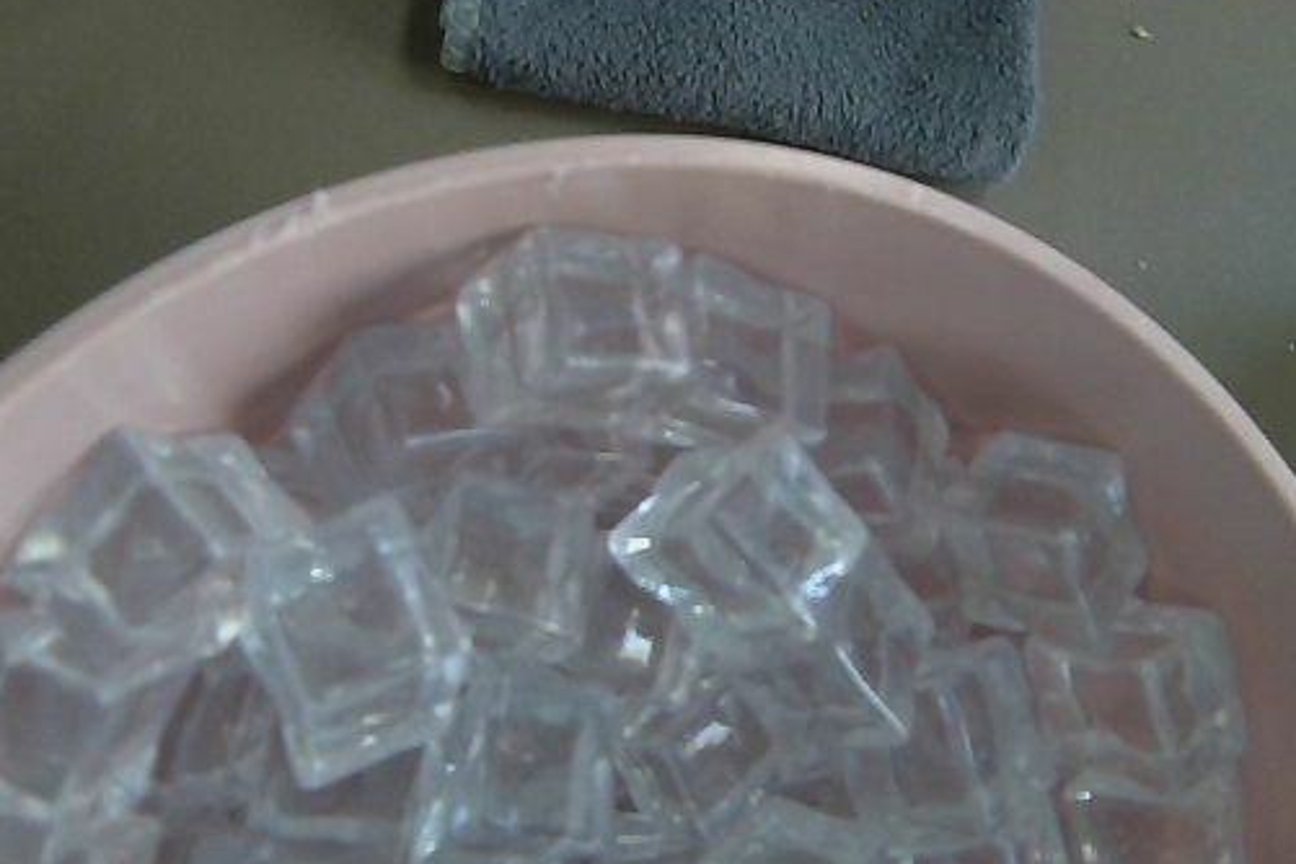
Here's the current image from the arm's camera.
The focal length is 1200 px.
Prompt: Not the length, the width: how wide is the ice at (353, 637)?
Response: 23 mm

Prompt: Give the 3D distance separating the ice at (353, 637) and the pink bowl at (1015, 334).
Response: 95 mm

